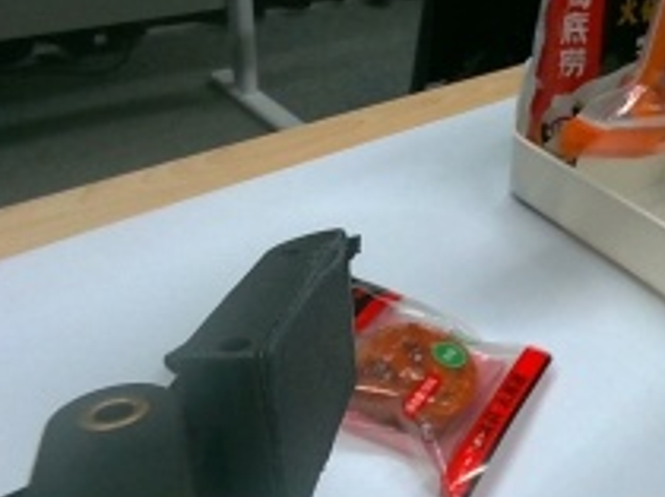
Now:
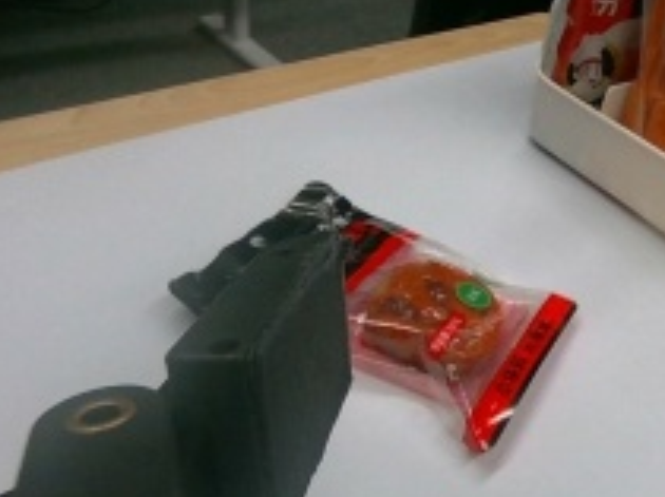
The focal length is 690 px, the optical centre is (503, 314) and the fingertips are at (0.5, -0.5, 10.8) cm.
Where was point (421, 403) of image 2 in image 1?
[400, 460]
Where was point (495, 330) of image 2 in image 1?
[471, 387]
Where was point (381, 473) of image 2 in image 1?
out of view
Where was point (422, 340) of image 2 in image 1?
[399, 401]
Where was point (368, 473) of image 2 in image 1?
out of view
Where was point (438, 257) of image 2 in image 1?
[418, 318]
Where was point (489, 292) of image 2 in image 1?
[465, 351]
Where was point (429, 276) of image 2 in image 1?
[407, 338]
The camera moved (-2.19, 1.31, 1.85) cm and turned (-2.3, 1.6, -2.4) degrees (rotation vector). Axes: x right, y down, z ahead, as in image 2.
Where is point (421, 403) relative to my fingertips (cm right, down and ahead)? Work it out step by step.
In image 1: (400, 460)
Lens distortion: small
With the camera's turn undone = (400, 460) rotated by (2.3, -1.6, 2.4) degrees = (376, 427)
Shift in x = 376 - 421 = -45 px
Pixels from centre = 376 - 503 = -127 px
Depth = (focal length × move right - pixels from centre × move ahead) / shift = (690 × (-2.19) - (-127) × 1.85) / (-45) = (-1511.1 - (-234.95)) / (-45) = -1276.15 / (-45) = 28.4 cm
Right of the camera = (x - centre x) × depth / focal length = (421 - 503) × 28.4 / 690 = -3.4 cm
Down from the camera = (y - centre y) × depth / focal length = (403 - 314) × 28.4 / 690 = 3.7 cm
Offset = (right, down, depth) - fingertips = (-3.4, 3.7, 28.4) - (0.5, -0.5, 10.8) = (-3.9, 4.2, 17.6) cm
Between the fingers? no
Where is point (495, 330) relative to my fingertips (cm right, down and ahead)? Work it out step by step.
In image 1: (471, 387)
Lens distortion: small
With the camera's turn undone = (471, 387) rotated by (2.3, -1.6, 2.4) degrees = (449, 357)
Shift in x = 449 - 495 = -46 px
Pixels from centre = 449 - 503 = -54 px
Depth = (focal length × move right - pixels from centre × move ahead) / shift = (690 × (-2.19) - (-54) × 1.85) / (-46) = (-1511.1 - (-99.9)) / (-46) = -1411.2 / (-46) = 30.7 cm
Right of the camera = (x - centre x) × depth / focal length = (495 - 503) × 30.7 / 690 = -0.4 cm
Down from the camera = (y - centre y) × depth / focal length = (330 - 314) × 30.7 / 690 = 0.7 cm
Offset = (right, down, depth) - fingertips = (-0.4, 0.7, 30.7) - (0.5, -0.5, 10.8) = (-0.9, 1.2, 19.9) cm
Between the fingers? no
